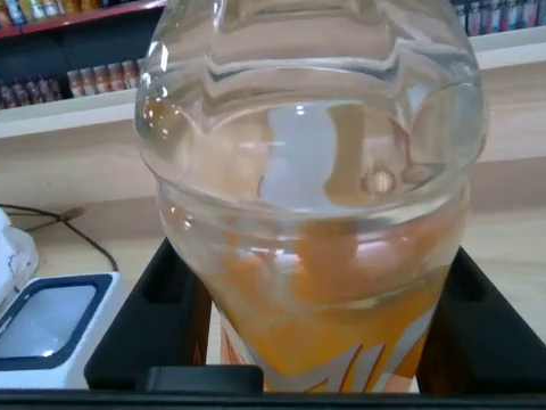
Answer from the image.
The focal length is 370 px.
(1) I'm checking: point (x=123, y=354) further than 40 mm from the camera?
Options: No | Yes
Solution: Yes
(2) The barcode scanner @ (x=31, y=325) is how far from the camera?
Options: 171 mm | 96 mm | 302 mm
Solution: 302 mm
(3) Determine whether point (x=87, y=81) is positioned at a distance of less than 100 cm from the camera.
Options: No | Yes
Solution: No
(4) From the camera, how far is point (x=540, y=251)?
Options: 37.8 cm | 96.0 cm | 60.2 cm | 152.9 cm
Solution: 37.8 cm
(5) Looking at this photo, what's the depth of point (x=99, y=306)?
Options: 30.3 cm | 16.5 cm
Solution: 30.3 cm
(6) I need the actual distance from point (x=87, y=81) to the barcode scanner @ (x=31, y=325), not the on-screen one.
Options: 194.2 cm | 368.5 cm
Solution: 194.2 cm
